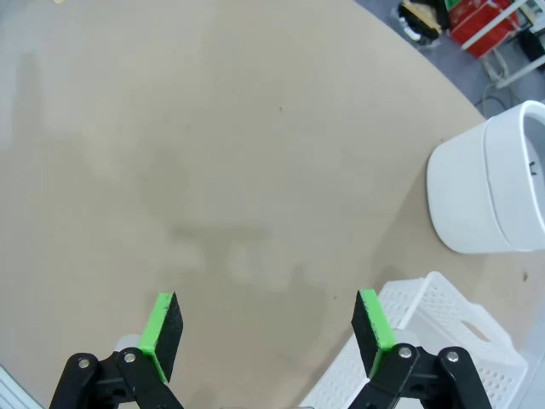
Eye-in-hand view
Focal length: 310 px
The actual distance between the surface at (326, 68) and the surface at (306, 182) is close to 13.2 cm.
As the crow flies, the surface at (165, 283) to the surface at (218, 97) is 17.6 cm.
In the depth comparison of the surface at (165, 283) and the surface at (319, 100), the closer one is the surface at (165, 283).
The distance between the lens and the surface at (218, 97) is 27.8 cm.
